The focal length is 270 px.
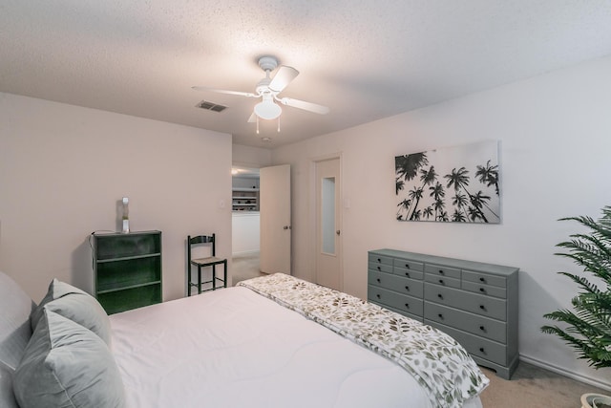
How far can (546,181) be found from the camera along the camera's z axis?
222cm

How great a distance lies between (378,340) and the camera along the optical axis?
1.37m

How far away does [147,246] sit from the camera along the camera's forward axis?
323cm

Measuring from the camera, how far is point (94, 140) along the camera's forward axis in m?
3.02

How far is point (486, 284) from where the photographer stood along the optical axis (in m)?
2.21

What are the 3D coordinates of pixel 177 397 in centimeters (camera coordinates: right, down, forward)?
(-49, 74, 104)

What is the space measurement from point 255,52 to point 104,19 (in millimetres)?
867

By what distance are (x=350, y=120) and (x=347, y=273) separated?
80.6 inches

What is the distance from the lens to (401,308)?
9.17 feet

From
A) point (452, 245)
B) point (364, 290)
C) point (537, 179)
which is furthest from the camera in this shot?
point (364, 290)

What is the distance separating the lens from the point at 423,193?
2.96 metres

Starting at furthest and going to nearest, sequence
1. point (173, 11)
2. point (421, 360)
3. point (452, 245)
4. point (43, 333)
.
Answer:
point (452, 245), point (173, 11), point (421, 360), point (43, 333)

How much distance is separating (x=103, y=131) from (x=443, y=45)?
3440mm

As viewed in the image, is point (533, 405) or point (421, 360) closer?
point (421, 360)

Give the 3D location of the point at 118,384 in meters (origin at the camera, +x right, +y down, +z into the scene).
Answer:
(-0.66, 0.64, 0.96)

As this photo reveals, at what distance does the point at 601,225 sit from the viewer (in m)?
1.65

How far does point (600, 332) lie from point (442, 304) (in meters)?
1.02

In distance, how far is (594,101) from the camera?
2.02 m

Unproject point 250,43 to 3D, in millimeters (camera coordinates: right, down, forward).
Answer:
(-358, -1046, 1777)

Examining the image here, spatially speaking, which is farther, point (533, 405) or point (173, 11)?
point (533, 405)

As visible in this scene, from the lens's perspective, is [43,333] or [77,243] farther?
[77,243]

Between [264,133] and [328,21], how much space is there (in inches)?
101

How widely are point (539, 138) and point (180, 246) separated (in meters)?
3.97
